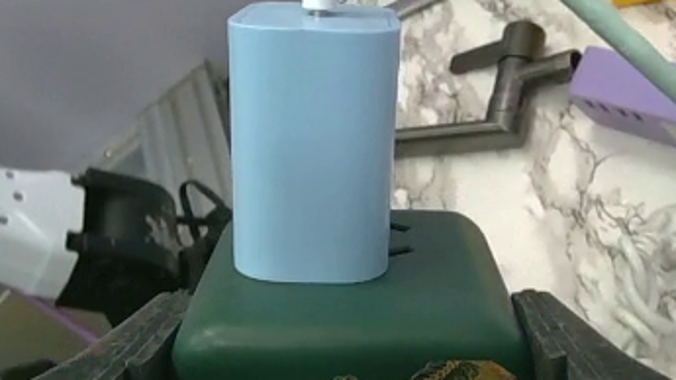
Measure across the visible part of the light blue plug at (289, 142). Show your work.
Real size ≈ 2.5 cm
Opposite edges: (232, 142), (392, 142)
Size in the image = 392 − 232 = 160 px
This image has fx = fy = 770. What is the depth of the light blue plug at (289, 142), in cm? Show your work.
Distance from the camera = focal length × real size / size in the image = 770 × 2.5 / 160 = 12.0 cm
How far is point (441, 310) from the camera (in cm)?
11.9
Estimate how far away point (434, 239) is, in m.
0.146
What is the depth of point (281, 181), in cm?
12.1
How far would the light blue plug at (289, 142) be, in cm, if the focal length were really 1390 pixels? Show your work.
Distance from the camera = focal length × real size / size in the image = 1390 × 2.5 / 160 = 21.7 cm
